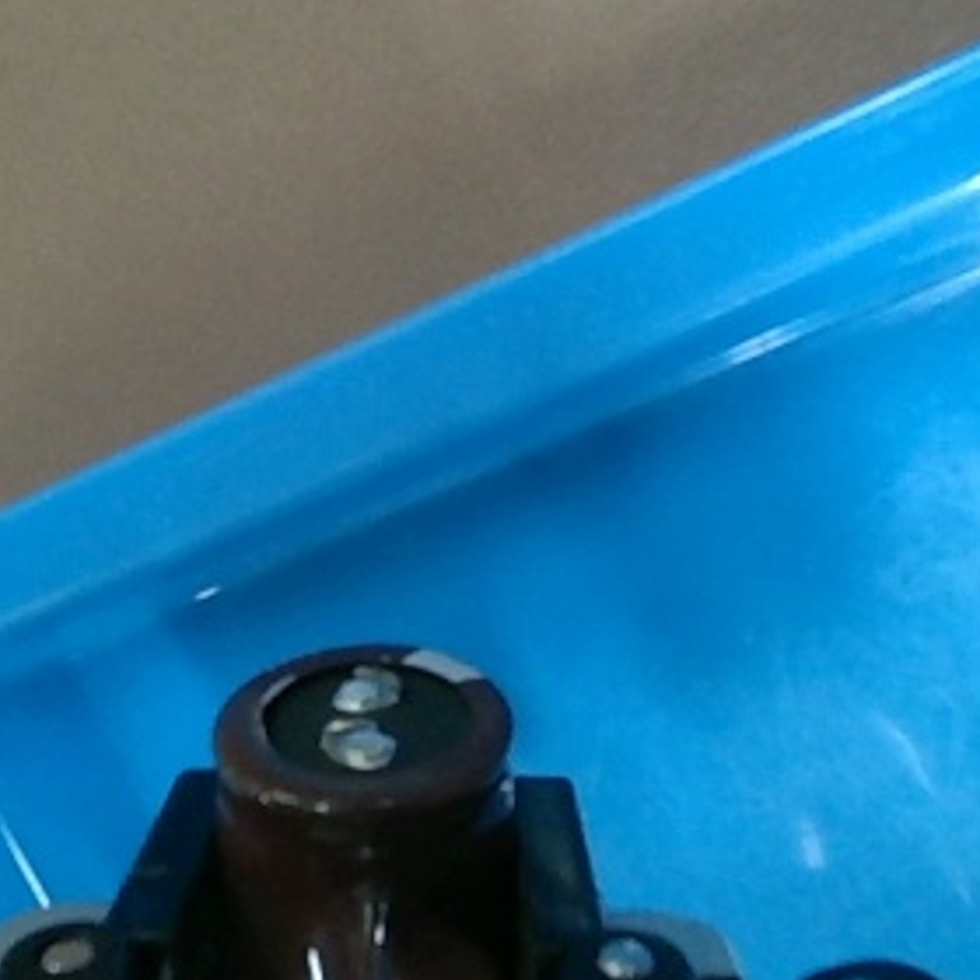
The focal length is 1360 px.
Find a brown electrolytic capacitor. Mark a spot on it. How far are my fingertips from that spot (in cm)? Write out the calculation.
Where the fingertips would meet: at (374, 898), depth ≈ 16.4 cm
Brown electrolytic capacitor: at (365, 757), depth ≈ 13.2 cm
Ahead = object depth - fingertip depth = 13.2 - 16.4 = -3.2 cm
Right of the fingertips ≈ 0.1 cm
Down from the fingertips ≈ -2.6 cm
Total distance = sqrt(ahead^2 + right^2 + down^2) = sqrt((-3.2)^2 + 0.1^2 + (-2.6)^2) = 4.1 cm
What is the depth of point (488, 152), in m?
0.17
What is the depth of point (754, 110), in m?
0.16
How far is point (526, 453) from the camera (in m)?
0.17
